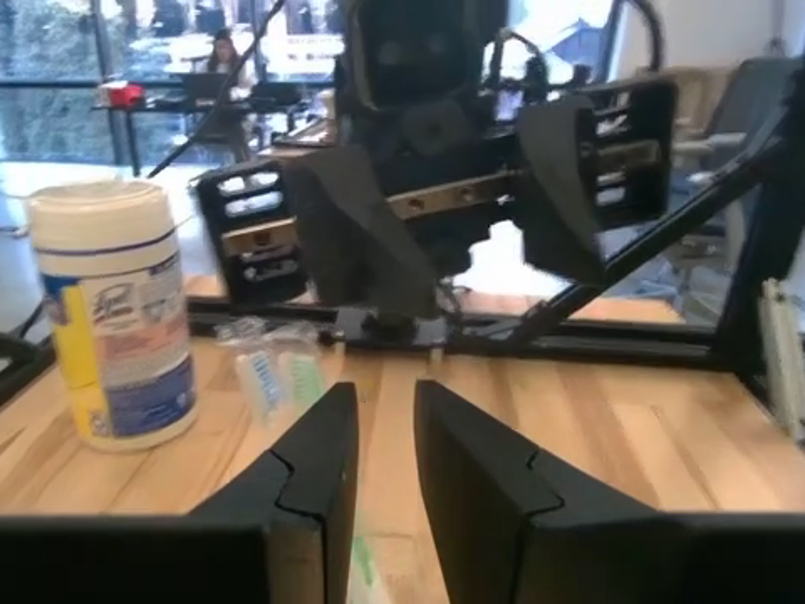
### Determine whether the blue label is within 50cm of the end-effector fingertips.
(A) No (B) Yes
B

